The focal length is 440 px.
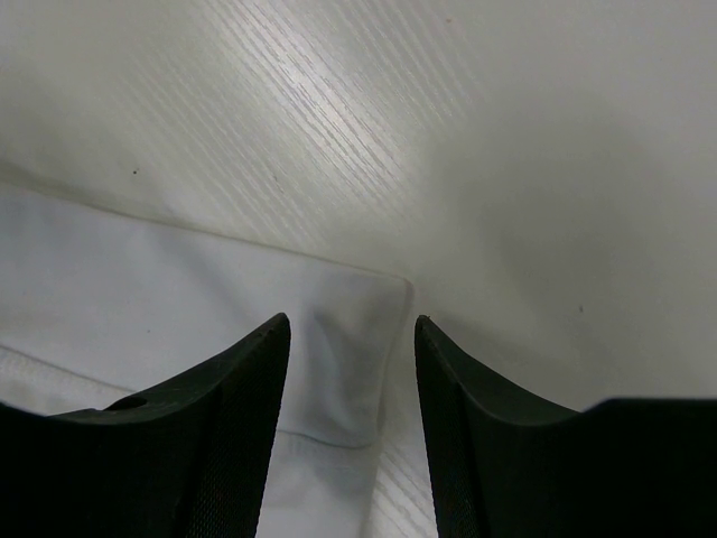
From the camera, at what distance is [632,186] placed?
144 millimetres

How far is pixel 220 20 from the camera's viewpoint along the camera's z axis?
152 millimetres

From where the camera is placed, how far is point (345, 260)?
0.163 metres

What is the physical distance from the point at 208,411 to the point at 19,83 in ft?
0.562

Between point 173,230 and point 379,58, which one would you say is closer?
point 379,58

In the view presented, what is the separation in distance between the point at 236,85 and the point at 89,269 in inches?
3.85

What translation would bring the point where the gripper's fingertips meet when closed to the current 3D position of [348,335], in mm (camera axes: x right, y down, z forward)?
(-2, 8, 19)

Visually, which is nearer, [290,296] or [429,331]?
[429,331]

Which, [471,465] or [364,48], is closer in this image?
[471,465]

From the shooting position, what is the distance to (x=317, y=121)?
15.4 cm

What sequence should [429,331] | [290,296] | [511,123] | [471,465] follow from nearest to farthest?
[471,465] → [429,331] → [511,123] → [290,296]

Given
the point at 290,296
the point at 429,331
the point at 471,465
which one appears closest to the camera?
the point at 471,465

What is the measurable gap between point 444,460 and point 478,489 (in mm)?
25

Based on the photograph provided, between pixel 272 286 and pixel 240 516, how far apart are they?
90mm

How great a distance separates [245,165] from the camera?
161mm

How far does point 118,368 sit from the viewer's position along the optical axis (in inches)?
7.35

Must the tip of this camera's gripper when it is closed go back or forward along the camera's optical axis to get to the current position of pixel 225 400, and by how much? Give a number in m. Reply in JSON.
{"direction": "back", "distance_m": 0.067}

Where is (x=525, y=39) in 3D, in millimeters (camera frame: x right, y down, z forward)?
(50, -72, 139)

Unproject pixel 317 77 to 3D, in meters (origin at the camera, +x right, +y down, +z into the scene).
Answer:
(-0.018, -0.065, 0.151)

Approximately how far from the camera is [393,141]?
0.152m

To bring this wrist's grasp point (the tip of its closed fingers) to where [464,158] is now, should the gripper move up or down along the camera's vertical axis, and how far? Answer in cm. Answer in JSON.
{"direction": "up", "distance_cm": 5.6}

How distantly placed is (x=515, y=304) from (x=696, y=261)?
6.0 cm

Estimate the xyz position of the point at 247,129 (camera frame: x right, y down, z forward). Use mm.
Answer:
(-44, -49, 158)

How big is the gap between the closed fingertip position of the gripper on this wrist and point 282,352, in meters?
0.026

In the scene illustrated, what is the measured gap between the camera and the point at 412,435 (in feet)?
0.568

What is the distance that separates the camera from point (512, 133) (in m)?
0.146

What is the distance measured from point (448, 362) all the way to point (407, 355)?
7.0 cm
